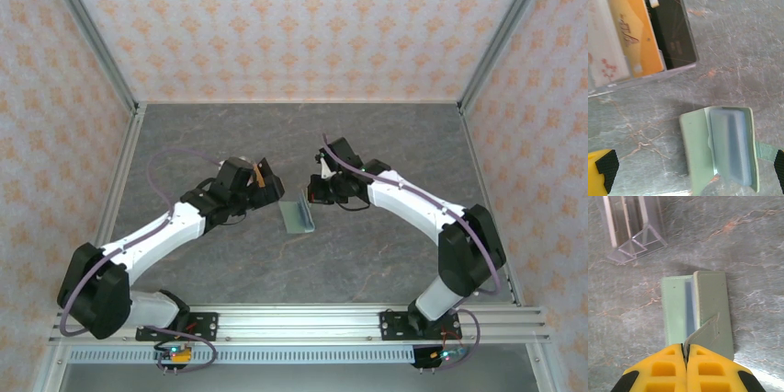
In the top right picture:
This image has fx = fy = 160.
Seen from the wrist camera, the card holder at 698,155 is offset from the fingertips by 0.3 centimetres to the right.
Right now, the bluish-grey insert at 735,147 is 11.8 centimetres from the gripper tips.
